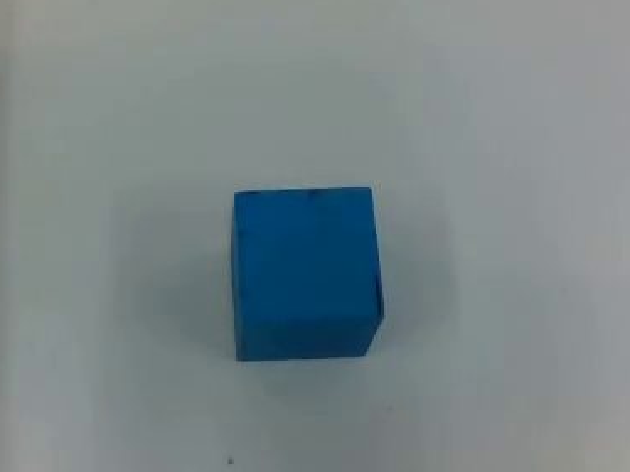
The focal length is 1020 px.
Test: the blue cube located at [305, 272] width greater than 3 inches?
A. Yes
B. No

B

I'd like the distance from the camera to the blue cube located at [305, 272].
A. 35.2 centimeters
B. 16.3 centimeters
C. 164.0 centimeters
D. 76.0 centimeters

A

